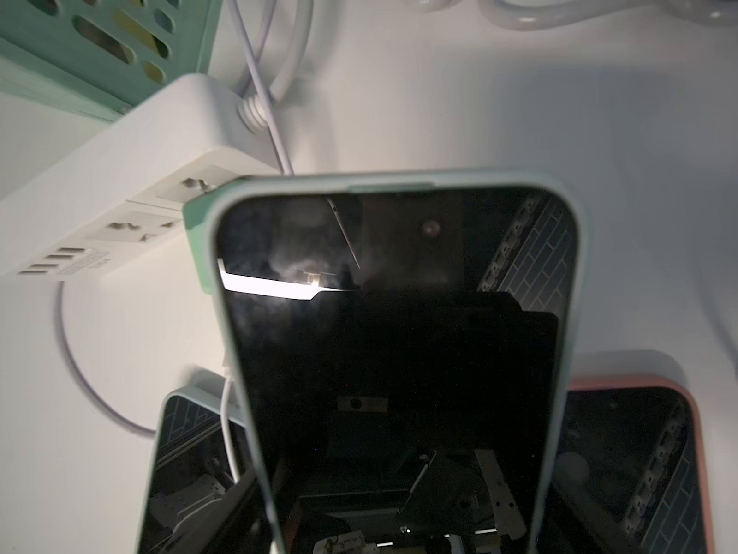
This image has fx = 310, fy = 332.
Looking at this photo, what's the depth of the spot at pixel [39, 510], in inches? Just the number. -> 9.6
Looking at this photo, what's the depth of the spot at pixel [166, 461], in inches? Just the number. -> 7.5
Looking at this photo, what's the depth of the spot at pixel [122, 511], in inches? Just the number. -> 8.6
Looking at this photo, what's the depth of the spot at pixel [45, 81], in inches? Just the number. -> 5.4
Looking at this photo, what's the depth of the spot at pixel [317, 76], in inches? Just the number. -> 6.7
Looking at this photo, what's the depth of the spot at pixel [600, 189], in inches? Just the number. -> 5.1
